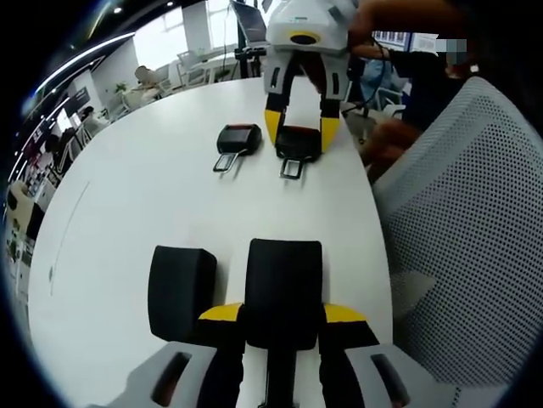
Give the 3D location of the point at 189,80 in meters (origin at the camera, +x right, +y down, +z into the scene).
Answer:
(-1.486, -2.257, 2.088)

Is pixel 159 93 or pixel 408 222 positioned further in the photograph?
pixel 159 93

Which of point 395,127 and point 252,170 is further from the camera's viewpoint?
point 395,127

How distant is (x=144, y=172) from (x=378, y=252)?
0.34m

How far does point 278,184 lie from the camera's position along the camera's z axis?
195 mm

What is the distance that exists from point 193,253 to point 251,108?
0.31 metres

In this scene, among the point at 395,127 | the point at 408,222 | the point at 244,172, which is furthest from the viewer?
the point at 395,127

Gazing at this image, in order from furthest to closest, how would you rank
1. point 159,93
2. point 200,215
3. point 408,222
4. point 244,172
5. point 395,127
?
1. point 159,93
2. point 395,127
3. point 244,172
4. point 200,215
5. point 408,222

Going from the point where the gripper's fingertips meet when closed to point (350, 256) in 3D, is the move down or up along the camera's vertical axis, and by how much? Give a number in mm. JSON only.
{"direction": "up", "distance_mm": 22}

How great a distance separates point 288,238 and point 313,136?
5.18 inches

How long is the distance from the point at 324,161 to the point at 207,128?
21.2 cm

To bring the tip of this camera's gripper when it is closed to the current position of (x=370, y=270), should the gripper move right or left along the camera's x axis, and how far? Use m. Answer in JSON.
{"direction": "right", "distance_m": 0.078}

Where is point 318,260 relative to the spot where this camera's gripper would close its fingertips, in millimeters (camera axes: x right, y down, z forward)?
(23, -29, 1)

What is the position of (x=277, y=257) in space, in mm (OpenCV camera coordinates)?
(-1, 27, 118)

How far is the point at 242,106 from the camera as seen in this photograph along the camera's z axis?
0.32 m

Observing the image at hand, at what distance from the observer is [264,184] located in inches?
7.73

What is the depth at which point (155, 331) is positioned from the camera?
0.09 m

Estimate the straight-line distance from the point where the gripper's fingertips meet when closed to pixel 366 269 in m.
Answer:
0.08

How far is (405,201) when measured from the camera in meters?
0.15

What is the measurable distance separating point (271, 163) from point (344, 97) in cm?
12.1

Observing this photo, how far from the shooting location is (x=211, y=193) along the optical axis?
192 millimetres

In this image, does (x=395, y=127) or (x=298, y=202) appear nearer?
(x=298, y=202)

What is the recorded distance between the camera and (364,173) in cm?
20.2

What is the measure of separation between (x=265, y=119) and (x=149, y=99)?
11.684 ft

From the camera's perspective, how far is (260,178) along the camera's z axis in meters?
0.20

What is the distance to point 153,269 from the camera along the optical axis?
0.369 ft

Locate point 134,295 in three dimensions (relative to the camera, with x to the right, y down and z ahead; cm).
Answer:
(-15.0, 8.2, 12.9)
